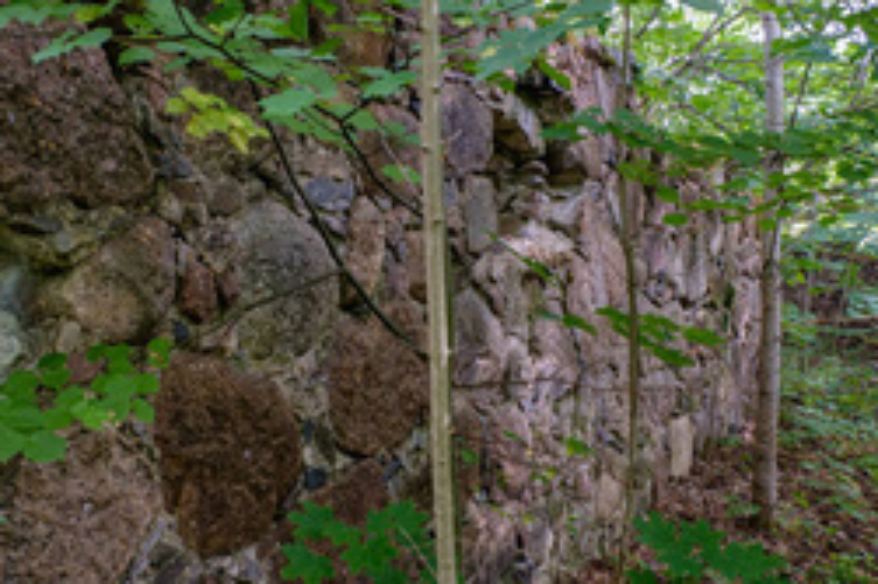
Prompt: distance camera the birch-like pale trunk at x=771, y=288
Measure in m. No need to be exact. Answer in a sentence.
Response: Along the camera's viewing axis, the birch-like pale trunk at x=771, y=288 is 4.49 meters out.

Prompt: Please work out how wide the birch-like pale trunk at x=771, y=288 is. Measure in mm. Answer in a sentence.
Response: The width of the birch-like pale trunk at x=771, y=288 is 83 millimeters.

